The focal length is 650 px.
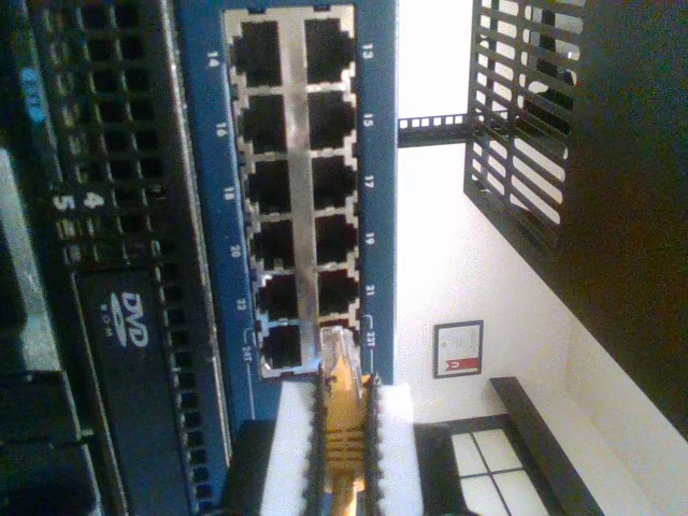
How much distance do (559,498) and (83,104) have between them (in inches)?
160.25

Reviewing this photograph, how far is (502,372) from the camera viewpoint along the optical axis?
4.495 metres

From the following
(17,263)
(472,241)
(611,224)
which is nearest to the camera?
(17,263)

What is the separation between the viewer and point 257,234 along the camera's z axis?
0.494 ft

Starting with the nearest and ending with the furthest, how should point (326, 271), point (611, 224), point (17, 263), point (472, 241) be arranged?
point (17, 263) < point (326, 271) < point (611, 224) < point (472, 241)

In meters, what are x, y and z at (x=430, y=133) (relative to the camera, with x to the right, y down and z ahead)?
(0.107, -0.166, 0.893)

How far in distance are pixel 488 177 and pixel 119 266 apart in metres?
0.460

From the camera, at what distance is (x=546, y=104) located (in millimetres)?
419

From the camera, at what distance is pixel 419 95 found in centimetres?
271.8

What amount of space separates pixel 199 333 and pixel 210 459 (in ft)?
0.118

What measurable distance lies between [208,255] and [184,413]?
3.8cm

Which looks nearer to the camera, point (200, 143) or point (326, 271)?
point (200, 143)

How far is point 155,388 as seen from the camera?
0.148 meters

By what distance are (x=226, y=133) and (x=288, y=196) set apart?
0.020m

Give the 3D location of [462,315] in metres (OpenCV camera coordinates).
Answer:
(0.710, 0.384, 4.194)

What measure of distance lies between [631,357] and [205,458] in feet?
0.859

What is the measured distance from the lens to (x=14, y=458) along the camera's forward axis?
148 mm

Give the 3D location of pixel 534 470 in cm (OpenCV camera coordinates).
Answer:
(110.7, 130.1, 399.3)

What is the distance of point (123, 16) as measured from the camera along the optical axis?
0.115 metres

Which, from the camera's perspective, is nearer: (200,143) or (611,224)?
(200,143)

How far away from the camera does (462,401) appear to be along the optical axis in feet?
14.942

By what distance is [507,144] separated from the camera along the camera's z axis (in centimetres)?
49.6
